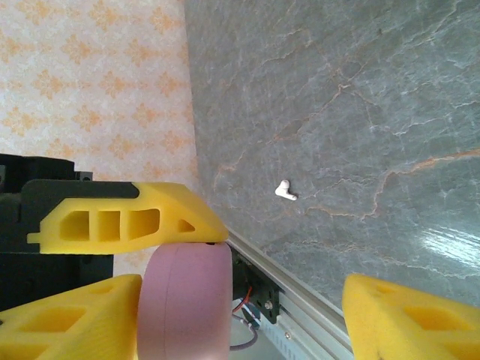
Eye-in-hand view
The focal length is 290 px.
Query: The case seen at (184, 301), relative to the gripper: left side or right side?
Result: left
